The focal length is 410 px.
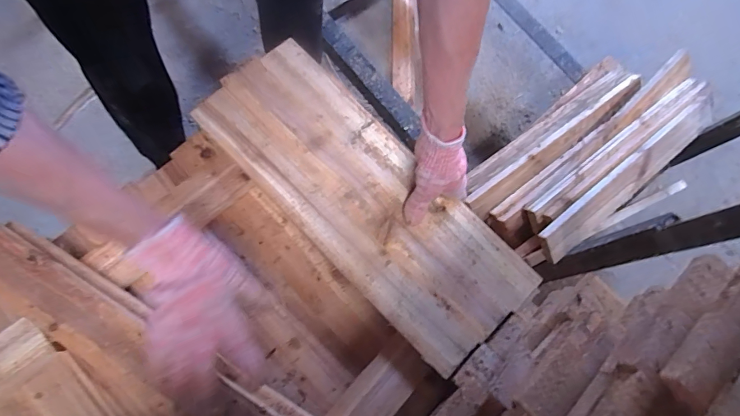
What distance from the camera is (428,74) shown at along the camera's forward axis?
1.419 ft

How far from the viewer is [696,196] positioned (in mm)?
1235

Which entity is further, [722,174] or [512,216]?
[722,174]

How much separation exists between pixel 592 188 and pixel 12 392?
0.919 meters

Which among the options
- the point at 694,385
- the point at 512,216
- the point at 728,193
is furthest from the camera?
the point at 728,193

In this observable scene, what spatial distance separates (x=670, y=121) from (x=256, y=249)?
850 mm

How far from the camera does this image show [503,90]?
119.4 centimetres

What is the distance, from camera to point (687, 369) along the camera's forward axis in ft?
0.907

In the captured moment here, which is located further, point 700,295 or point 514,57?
point 514,57

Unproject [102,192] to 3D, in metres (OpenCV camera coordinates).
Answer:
(-0.239, -0.014, 0.369)

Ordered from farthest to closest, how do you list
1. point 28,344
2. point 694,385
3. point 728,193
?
point 728,193, point 28,344, point 694,385

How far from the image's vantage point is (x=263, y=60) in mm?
601

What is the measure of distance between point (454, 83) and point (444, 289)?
10.26 inches

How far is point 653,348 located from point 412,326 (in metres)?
0.266

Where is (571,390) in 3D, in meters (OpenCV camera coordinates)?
(0.183, 0.166, 0.375)

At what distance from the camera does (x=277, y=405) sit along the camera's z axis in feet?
1.580

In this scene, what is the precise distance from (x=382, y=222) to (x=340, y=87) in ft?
0.700

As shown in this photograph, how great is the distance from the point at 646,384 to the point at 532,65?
3.643 feet

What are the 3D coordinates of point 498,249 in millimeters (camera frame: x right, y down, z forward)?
(174, 56, 558)

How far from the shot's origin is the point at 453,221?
0.564 meters

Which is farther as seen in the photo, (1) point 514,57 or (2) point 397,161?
(1) point 514,57

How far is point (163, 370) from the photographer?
410 millimetres

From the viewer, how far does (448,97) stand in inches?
17.03
